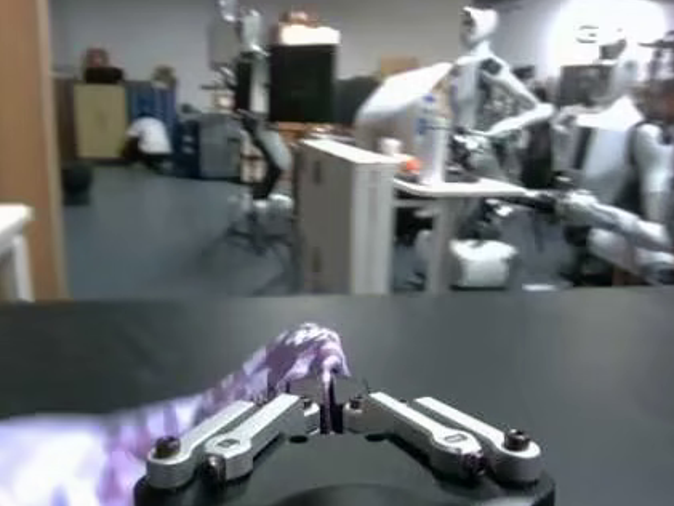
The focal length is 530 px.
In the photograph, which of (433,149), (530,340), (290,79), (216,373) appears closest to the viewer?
(216,373)

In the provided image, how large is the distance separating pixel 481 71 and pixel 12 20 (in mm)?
2162

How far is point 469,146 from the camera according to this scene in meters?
2.79

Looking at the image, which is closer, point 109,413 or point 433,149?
point 109,413

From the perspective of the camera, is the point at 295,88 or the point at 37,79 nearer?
the point at 37,79

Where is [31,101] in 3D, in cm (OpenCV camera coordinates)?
(-110.6, -54.6, 183.4)

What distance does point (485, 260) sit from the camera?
2.98 metres

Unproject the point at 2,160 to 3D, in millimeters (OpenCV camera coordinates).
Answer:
(-1309, -360, 1973)

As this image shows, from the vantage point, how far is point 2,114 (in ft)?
6.30

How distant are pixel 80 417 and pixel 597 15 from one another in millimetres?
8559

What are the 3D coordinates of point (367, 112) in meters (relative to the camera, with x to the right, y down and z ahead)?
(0.163, -0.772, 2.936)

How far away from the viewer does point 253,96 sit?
3.23 meters

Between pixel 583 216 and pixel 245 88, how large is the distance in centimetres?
223.2

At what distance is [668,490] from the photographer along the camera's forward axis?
0.37 m

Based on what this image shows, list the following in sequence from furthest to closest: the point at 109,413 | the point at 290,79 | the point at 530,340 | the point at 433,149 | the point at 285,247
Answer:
1. the point at 285,247
2. the point at 290,79
3. the point at 433,149
4. the point at 530,340
5. the point at 109,413

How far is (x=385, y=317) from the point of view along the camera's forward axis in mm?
623

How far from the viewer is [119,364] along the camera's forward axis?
481mm

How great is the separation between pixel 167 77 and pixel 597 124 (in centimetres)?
657.0

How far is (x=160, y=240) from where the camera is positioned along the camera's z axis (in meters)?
3.68

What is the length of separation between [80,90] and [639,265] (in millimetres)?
7171

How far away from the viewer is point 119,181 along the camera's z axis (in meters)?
5.71

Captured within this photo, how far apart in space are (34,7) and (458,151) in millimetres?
2015

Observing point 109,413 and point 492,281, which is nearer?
point 109,413
